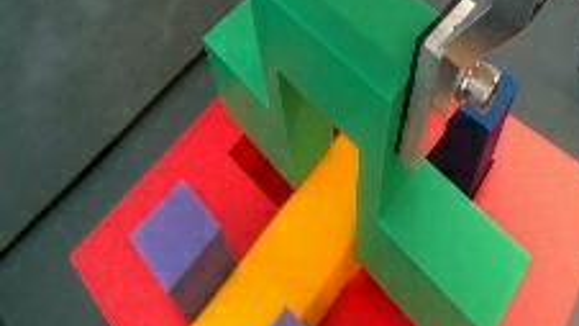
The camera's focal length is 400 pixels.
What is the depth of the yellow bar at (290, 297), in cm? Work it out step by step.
Physical span ≈ 4.7 cm
Edge pixels: (239, 262), (322, 318)
Span in the image = √((322 - 239)² + (318 - 262)²) = 100 px
Depth = focal length × physical span / span in the image = 400 × 4.7 / 100 = 18.8 cm
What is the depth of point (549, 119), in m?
0.319
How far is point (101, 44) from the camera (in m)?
0.333
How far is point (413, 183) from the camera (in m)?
0.170
